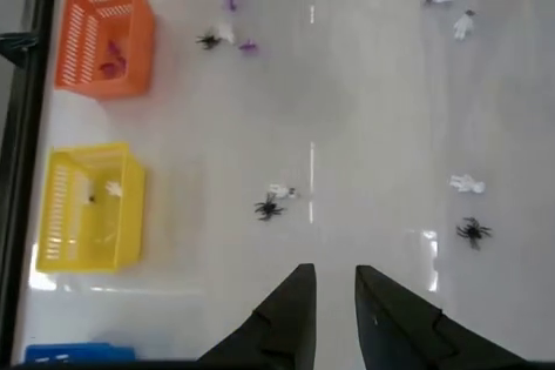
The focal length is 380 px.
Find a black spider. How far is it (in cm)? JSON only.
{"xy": [474, 233], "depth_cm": 39.5}
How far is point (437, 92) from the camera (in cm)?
43.1
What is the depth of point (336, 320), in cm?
41.2
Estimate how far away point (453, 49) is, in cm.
43.5
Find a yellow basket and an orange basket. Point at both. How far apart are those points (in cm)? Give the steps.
Yellow basket: pixel (90, 224), depth ~ 49.8 cm
Orange basket: pixel (106, 47), depth ~ 54.4 cm
Gap across the image ~ 25.5 cm
Depth gap = 54.4 - 49.8 = 4.6 cm
Distance = sqrt(gap across the image**2 + depth gap**2) = sqrt(25.5**2 + 4.6**2) = 25.9 cm
